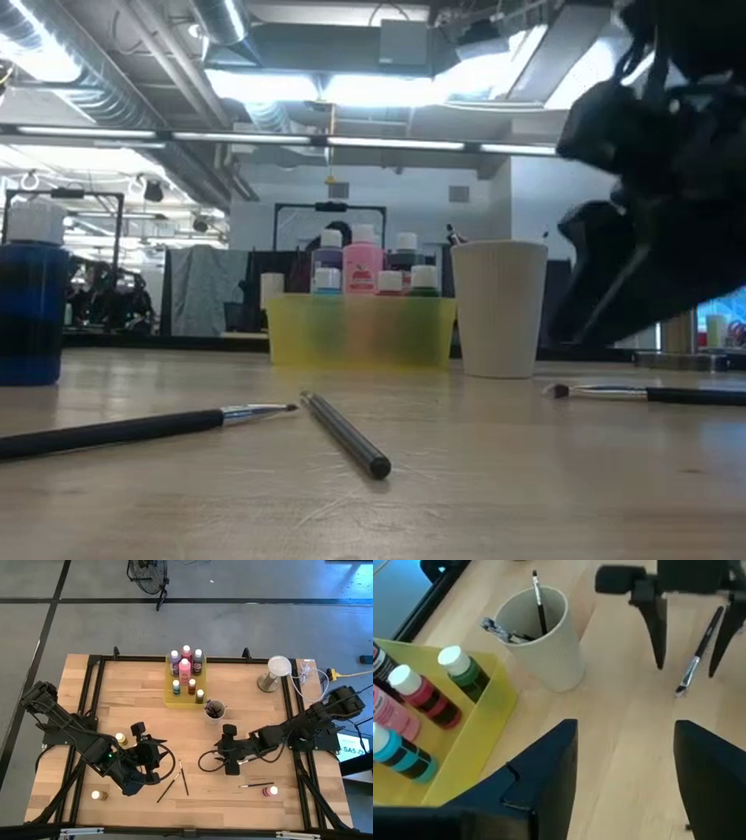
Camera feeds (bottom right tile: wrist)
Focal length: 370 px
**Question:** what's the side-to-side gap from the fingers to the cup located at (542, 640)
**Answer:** Left by 5.8 cm.

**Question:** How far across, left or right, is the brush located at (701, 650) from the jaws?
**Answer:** Right by 11.7 cm.

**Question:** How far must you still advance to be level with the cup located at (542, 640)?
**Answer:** About 25.0 cm.

